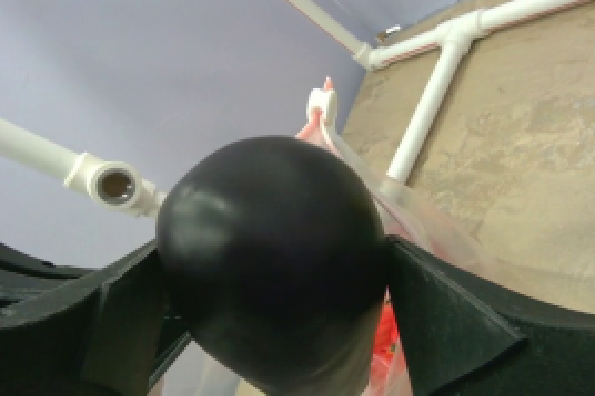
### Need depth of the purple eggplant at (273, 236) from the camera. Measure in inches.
Its depth is about 4.1 inches.

